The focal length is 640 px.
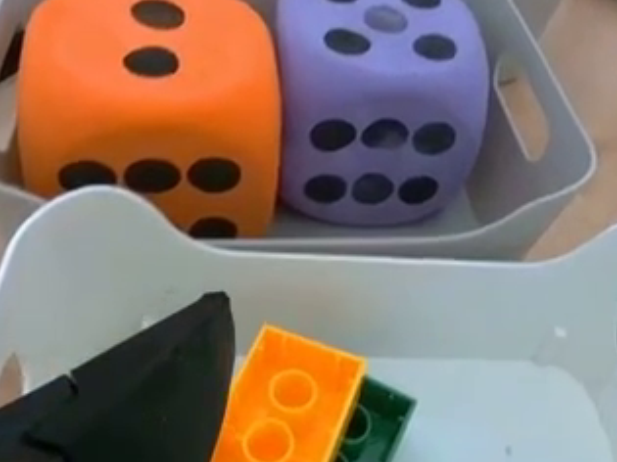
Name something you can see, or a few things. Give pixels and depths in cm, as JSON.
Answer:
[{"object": "orange brick", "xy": [273, 427], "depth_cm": 16.4}, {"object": "green brick", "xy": [365, 441], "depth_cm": 18.9}, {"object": "low white tray", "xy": [322, 265], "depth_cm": 19.3}]

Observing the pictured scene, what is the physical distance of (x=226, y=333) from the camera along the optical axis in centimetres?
10.1

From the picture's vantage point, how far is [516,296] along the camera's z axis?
8.20 inches

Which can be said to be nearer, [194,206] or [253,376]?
[253,376]

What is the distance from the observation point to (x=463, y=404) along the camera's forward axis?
0.23 metres

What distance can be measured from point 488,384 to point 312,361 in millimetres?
85

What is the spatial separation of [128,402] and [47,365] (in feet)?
0.35

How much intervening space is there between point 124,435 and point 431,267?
137 millimetres

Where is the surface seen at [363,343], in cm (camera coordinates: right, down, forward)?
(2.0, 4.0, 22.5)

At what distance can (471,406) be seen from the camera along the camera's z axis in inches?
8.84

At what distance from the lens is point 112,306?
19.3 cm

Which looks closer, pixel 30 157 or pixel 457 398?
pixel 30 157

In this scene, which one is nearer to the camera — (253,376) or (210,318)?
(210,318)

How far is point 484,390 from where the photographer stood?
22.9cm

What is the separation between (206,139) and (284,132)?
39mm

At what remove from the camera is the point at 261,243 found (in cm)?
19.2

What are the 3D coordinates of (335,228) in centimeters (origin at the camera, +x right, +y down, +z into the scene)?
(1.2, -0.1, 26.6)

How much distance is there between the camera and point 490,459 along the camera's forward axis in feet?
0.70
